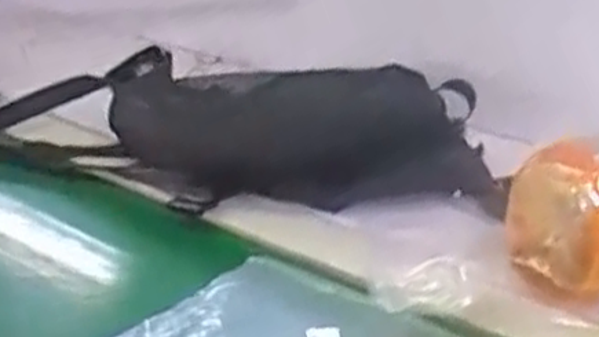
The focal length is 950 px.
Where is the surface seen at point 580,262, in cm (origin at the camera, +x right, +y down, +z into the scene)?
(18.2, 6.0, 61.0)

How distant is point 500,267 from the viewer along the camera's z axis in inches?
25.76

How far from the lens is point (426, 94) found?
841 millimetres

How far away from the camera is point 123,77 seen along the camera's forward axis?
981 millimetres

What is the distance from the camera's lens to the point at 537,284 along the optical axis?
2.077ft

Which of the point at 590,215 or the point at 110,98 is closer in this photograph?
the point at 590,215

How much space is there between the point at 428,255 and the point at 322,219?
0.116 m

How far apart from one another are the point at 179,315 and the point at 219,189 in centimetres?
18.3

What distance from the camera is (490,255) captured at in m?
0.668

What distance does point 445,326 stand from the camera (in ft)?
2.028

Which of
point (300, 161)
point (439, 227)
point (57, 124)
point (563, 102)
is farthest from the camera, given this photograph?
point (563, 102)

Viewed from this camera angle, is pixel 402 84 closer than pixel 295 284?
No

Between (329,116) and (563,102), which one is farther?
(563,102)

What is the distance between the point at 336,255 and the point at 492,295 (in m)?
0.137

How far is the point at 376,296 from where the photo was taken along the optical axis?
63.5cm

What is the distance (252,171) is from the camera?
0.824 metres

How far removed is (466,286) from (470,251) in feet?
0.126

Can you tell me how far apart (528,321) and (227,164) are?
0.302 metres

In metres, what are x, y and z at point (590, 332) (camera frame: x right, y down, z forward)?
(0.181, 0.102, 0.588)

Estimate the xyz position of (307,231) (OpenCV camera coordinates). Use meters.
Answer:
(0.007, 0.050, 0.750)

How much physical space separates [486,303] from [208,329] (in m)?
0.185

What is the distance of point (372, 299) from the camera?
0.636 metres

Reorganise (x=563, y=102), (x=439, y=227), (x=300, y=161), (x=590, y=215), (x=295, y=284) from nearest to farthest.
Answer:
(x=590, y=215)
(x=295, y=284)
(x=439, y=227)
(x=300, y=161)
(x=563, y=102)
